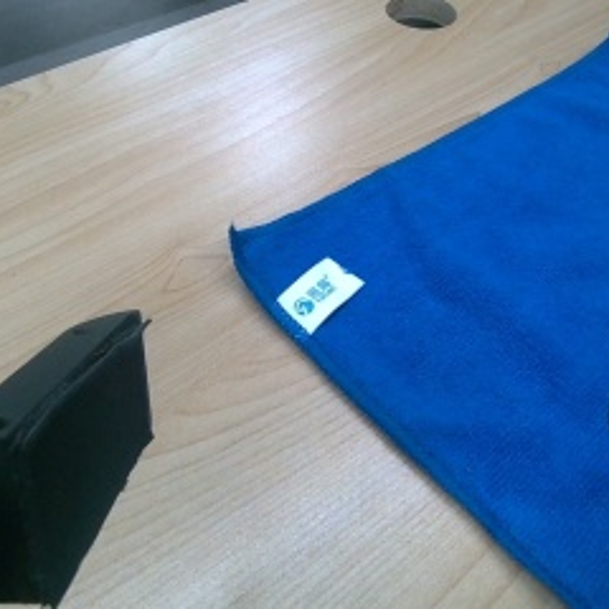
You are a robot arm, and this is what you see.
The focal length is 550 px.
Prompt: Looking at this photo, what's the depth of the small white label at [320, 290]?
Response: roughly 22.7 cm

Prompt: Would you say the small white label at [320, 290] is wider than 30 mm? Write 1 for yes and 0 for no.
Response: 0

